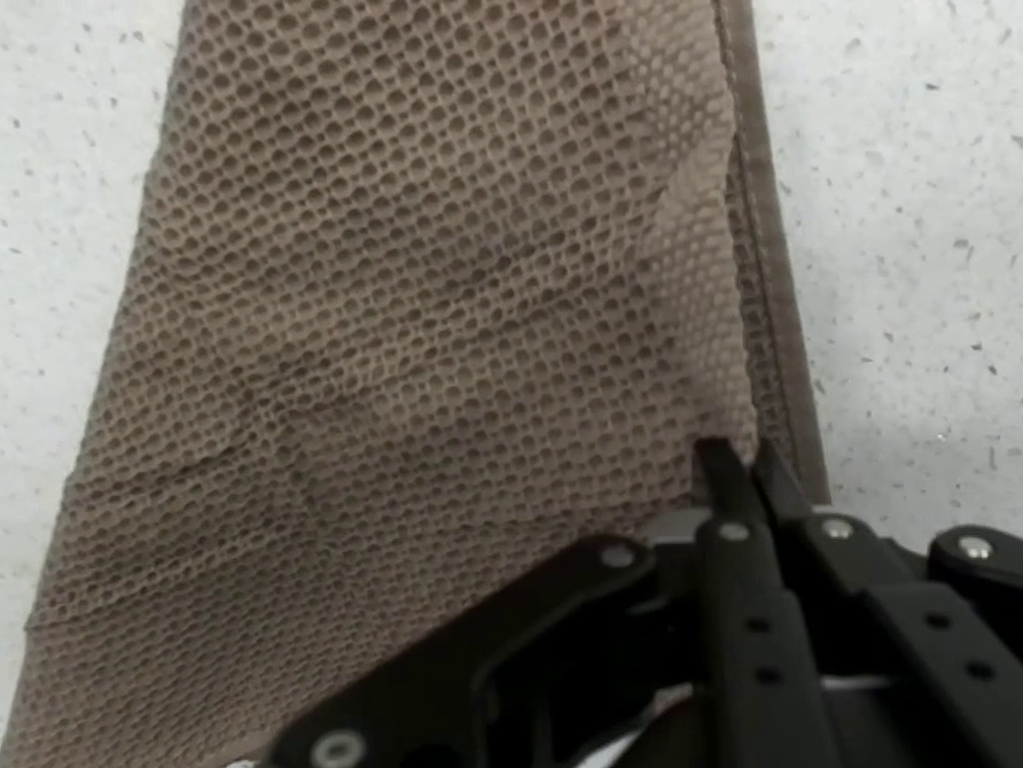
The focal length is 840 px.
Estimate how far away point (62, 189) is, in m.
0.242
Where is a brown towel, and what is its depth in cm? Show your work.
Position in the image: (458, 302)
Edges: (91, 413), (813, 413)
Size in the image = 813 − 91 = 722 px
True size ≈ 18.1 cm
Depth = focal length × true size / size in the image = 840 × 18.1 / 722 = 21.1 cm
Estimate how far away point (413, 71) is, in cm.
18.6
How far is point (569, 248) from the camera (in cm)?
19.0
